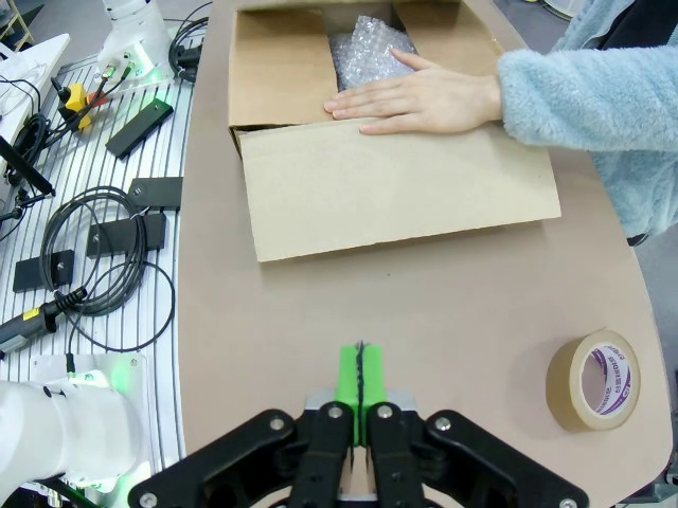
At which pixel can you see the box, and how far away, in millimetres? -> [392, 179], 357 mm
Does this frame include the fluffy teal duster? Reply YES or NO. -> NO.
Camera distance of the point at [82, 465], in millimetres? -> The camera depth at the point at [82, 465] is 326 mm.
